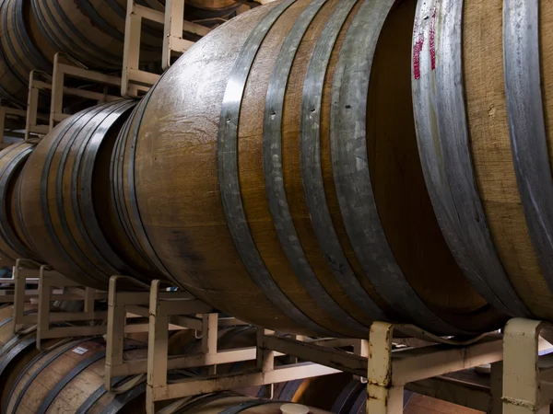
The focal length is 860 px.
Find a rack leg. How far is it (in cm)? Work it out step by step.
Location: (114, 332)
Edge pixels: (111, 390), (116, 277)
Apparent size = √((116 - 111)² + (390 - 277)²) = 113 px
Actual size ≈ 36.4 cm
Distance = focal length × actual size / apparent size = 860 × 36.4 / 113 = 277.0 cm
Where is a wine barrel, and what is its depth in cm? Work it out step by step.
Location: (79, 200)
Edge pixels: (74, 115), (85, 284)
Apparent size = √((85 - 74)² + (284 - 115)²) = 169 px
Actual size ≈ 59.6 cm
Distance = focal length × actual size / apparent size = 860 × 59.6 / 169 = 303.3 cm
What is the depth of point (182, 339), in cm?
352.7
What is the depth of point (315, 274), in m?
1.922
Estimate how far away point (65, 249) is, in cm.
306.3
